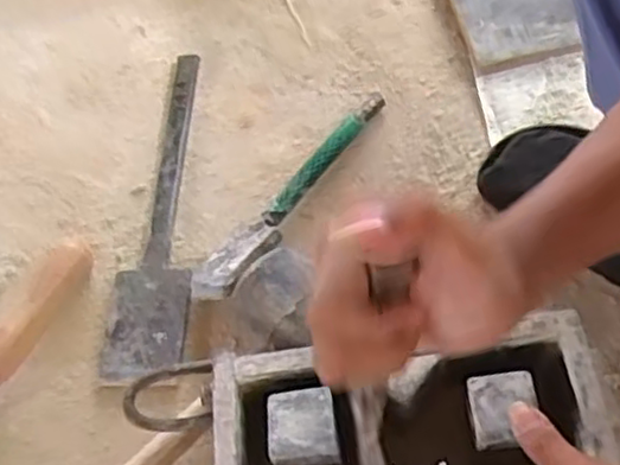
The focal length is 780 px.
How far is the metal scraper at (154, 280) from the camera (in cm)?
69.0
